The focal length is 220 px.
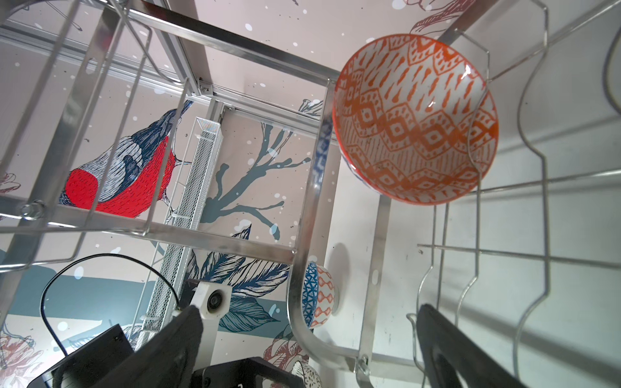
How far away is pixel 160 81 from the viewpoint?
1.767ft

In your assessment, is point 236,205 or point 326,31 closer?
point 326,31

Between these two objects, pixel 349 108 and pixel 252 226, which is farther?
pixel 252 226

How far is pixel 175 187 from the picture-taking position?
0.543 metres

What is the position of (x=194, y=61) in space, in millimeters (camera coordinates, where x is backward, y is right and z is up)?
(-498, -263, 277)

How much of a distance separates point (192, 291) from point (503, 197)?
30.4 cm

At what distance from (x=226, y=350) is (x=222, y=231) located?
27.2cm

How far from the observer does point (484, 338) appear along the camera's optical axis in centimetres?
16.8

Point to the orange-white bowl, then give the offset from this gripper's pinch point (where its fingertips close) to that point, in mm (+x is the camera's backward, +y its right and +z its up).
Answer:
[415,117], offset (-94, 92, 110)

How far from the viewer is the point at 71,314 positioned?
47.4 cm

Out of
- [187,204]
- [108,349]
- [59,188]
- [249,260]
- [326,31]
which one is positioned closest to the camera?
[59,188]

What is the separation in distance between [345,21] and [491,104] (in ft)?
0.924

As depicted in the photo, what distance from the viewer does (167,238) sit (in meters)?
0.155

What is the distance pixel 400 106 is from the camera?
18.9 centimetres

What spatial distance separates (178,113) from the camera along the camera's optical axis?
1.536 feet

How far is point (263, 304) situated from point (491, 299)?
51.5cm

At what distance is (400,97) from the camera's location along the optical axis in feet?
0.612

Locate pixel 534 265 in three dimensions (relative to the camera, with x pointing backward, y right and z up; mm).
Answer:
(-148, 153, -48)
